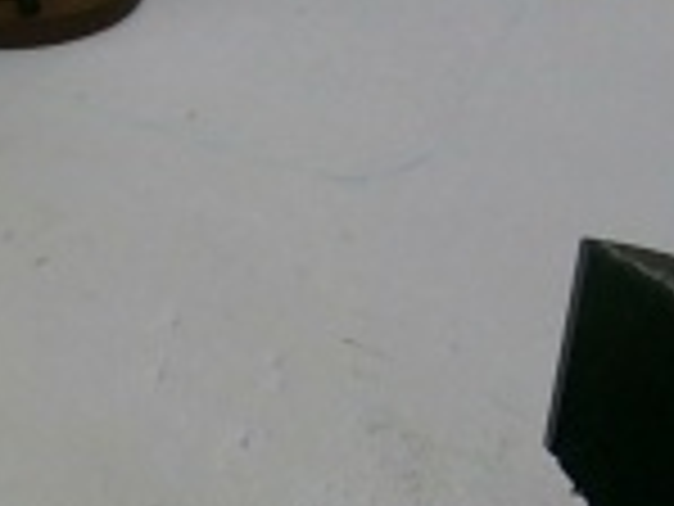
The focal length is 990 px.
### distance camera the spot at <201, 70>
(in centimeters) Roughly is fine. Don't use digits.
thirty-five centimetres

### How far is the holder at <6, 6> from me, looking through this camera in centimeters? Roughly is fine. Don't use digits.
thirty-four centimetres

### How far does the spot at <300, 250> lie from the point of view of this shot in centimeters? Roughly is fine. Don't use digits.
twenty-seven centimetres

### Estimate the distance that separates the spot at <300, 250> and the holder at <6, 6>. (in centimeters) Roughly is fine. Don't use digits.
fifteen centimetres

